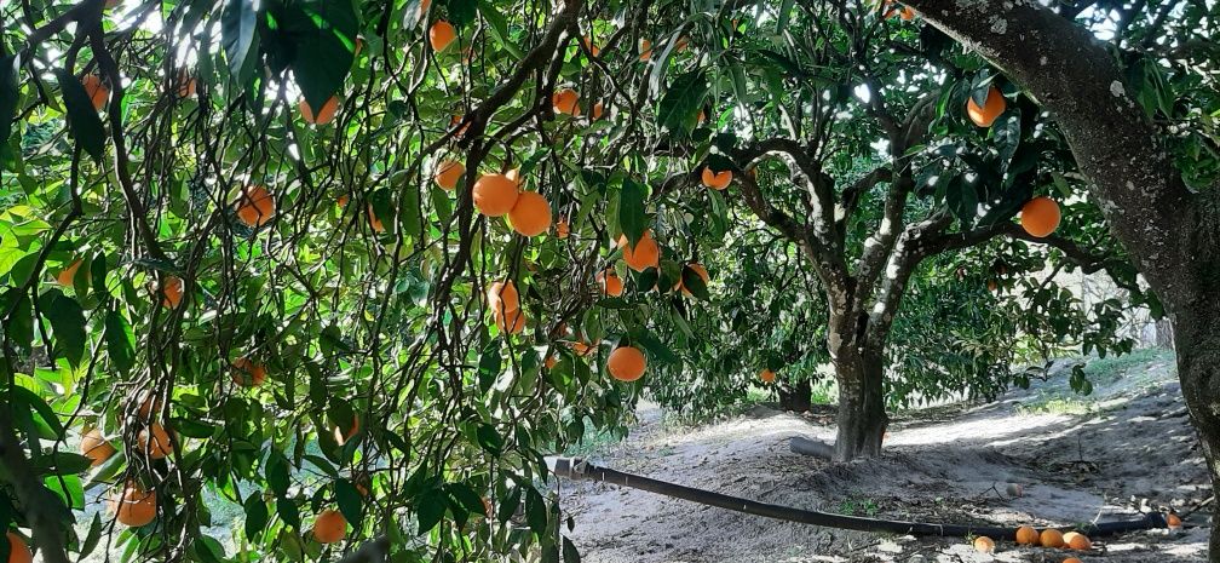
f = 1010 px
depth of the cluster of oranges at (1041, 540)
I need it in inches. 137.2 inches.
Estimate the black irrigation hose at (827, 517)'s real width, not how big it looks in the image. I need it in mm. 54 millimetres.
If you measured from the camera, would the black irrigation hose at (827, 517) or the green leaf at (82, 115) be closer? The green leaf.
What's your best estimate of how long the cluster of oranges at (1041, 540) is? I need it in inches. 15.9 inches.
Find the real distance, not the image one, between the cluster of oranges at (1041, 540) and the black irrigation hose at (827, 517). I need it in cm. 73.1 centimetres.
